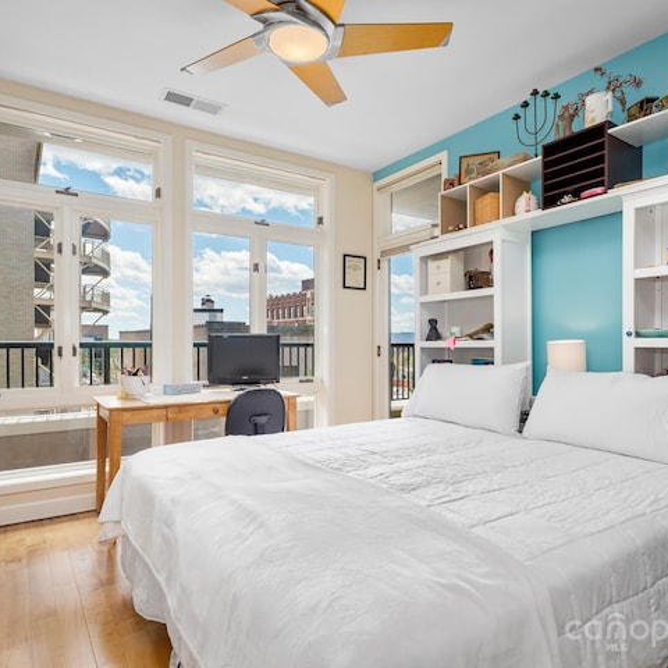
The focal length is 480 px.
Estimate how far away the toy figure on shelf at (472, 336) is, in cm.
344.1
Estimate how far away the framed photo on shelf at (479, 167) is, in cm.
344.7
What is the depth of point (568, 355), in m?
2.77
